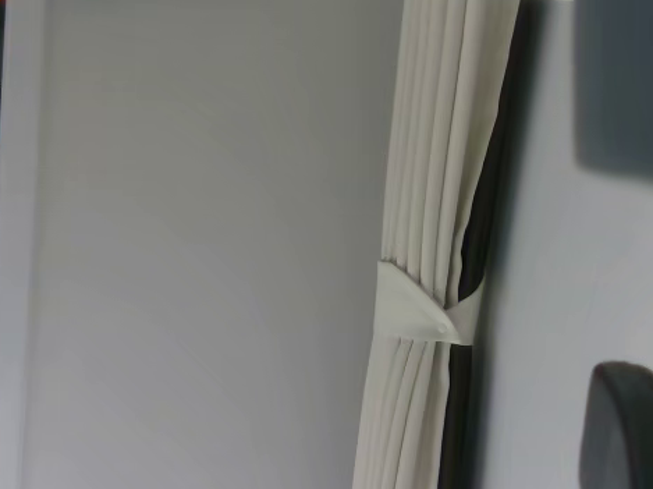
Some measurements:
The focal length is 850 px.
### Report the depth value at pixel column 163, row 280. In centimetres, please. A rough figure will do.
144 cm

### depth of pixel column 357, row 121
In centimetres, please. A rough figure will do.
143 cm

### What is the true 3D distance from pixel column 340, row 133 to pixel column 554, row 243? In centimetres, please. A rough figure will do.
54 cm

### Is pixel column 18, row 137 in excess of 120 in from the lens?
nope

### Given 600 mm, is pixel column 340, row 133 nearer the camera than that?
nope

